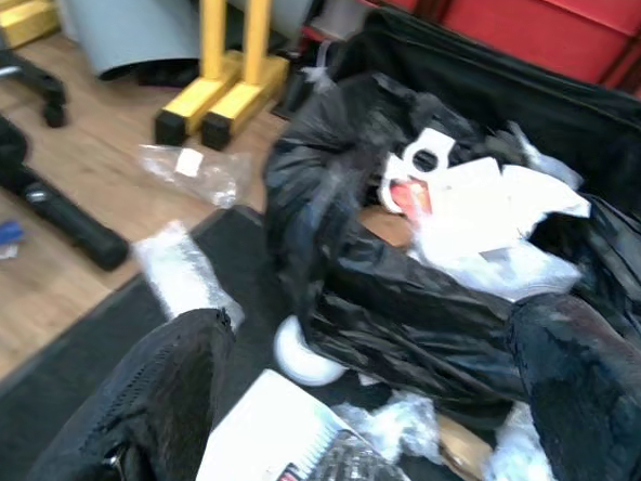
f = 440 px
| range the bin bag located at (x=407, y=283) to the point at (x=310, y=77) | 66.8 centimetres |
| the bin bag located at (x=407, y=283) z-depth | 51.0 centimetres |
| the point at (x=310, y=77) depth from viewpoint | 101.0 centimetres |
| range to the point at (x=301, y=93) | 100.2 centimetres |
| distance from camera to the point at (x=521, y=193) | 59.3 centimetres |
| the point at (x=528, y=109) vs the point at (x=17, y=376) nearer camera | the point at (x=17, y=376) |
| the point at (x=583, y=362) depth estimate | 7.4 centimetres |
